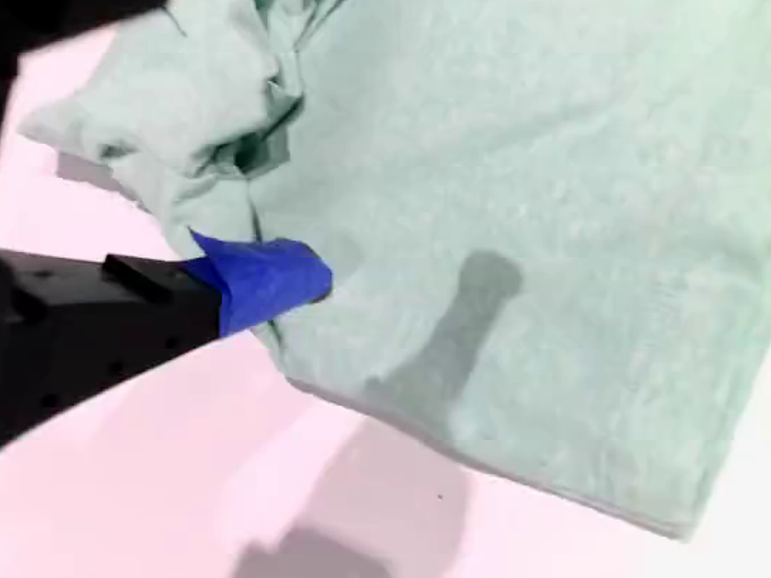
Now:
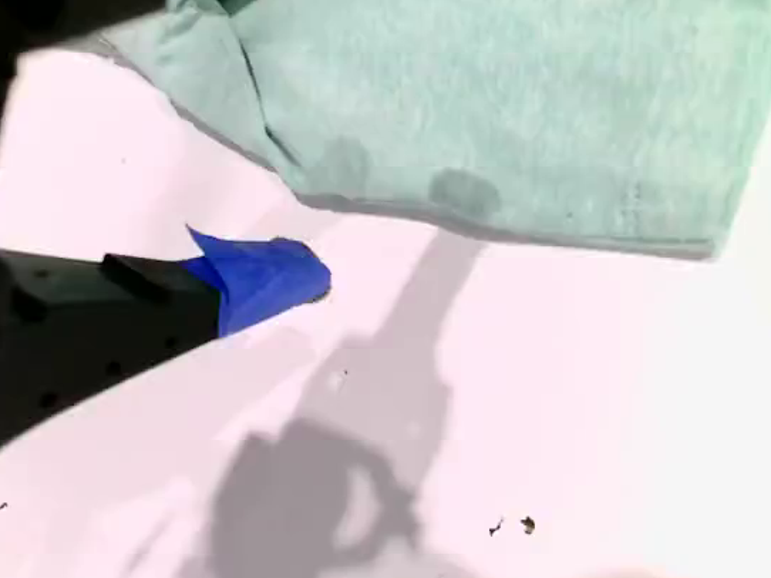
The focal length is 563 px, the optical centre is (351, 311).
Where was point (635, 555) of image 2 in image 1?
out of view
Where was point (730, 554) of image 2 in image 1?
out of view
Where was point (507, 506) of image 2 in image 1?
out of view
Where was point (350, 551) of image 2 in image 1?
out of view
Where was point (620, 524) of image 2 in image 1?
out of view
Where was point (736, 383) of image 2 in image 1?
out of view
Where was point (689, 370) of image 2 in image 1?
out of view
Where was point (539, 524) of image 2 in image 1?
out of view
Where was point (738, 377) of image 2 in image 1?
out of view
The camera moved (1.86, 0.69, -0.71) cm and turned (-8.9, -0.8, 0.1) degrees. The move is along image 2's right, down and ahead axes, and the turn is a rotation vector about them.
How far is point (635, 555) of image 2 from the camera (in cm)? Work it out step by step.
Same point in image 1: out of view, so can't triangulate
Depth by eye ≈ 9.1 cm
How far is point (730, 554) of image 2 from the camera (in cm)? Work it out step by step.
Same point in image 1: out of view, so can't triangulate
Depth by eye ≈ 8.4 cm
